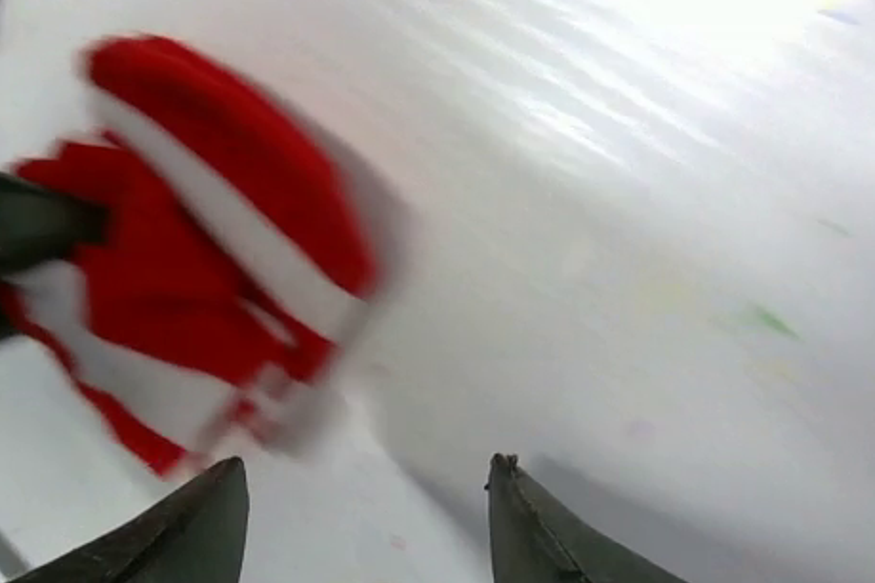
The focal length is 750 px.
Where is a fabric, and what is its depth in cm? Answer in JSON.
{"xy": [229, 281], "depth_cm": 17.2}
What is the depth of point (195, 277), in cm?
16.7
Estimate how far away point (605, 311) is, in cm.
14.2
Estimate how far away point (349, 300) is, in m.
0.17
